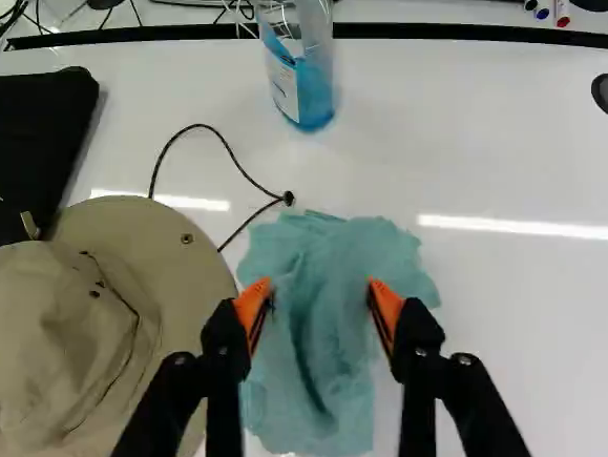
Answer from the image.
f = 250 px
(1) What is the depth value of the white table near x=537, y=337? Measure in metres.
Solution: 0.235 metres.
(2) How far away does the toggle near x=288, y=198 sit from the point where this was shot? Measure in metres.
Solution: 0.292 metres.
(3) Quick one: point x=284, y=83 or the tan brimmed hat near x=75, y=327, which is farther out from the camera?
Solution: Point x=284, y=83.
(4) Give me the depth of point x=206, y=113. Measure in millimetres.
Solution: 349 millimetres.
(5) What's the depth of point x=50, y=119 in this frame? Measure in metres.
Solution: 0.314 metres.
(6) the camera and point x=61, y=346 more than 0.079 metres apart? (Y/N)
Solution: Y.
